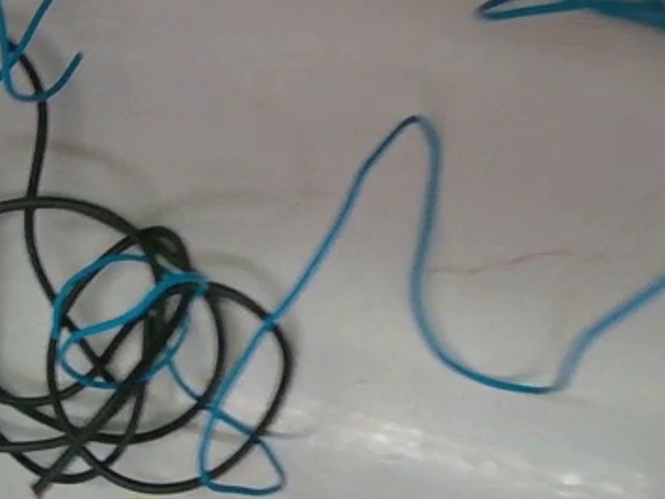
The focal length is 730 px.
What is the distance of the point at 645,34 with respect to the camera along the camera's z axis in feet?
0.549

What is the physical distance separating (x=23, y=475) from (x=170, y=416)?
65 mm

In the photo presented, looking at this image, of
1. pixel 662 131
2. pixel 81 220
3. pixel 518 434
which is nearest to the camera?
pixel 662 131

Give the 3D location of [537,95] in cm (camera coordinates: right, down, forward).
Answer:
(4.9, -3.6, 17.6)

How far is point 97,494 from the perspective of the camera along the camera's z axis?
0.782 ft

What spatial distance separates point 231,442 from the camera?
22.0cm

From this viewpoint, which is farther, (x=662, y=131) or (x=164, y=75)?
(x=164, y=75)

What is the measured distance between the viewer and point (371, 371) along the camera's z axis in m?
0.203

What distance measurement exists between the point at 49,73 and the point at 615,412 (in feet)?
0.594

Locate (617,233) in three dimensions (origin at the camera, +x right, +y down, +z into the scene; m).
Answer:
(0.069, -0.004, 0.178)

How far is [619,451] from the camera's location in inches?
7.45

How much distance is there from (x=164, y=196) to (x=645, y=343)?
0.438ft

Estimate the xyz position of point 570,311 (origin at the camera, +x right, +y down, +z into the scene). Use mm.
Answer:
(60, 16, 185)

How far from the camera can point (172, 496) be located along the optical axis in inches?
9.06

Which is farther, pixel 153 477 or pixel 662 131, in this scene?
pixel 153 477

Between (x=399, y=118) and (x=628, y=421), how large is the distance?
0.097 metres

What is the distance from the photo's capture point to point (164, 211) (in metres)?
0.209

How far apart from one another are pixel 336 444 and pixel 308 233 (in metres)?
0.062

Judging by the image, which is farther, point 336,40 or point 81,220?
point 81,220

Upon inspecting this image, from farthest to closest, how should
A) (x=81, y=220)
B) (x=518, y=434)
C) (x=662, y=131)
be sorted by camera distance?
(x=81, y=220) > (x=518, y=434) > (x=662, y=131)

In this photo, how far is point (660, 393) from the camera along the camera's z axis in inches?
7.22

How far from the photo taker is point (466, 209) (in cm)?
18.7

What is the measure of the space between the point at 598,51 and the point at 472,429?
10.1cm
